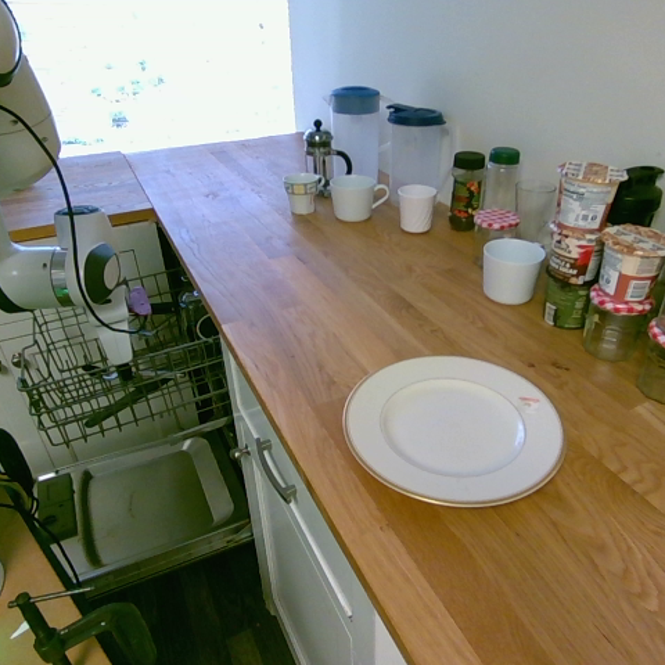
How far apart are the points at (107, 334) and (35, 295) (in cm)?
13.4
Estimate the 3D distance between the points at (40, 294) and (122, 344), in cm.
15.9
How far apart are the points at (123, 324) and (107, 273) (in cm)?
11.4
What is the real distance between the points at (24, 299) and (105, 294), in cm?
11.0
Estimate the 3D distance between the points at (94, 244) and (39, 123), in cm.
22.8
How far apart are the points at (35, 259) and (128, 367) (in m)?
0.305
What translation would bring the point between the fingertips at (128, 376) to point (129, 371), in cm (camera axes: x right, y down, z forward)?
0.9, -0.9, -1.5
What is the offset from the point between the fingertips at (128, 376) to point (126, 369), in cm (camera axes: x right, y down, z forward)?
0.8, -1.5, -2.3
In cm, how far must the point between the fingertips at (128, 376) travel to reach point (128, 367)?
3.1
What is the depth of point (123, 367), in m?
1.028
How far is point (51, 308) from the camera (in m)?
0.815
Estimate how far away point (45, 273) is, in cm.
78.0
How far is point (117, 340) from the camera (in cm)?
90.3
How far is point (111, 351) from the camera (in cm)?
90.6
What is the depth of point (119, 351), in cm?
91.3
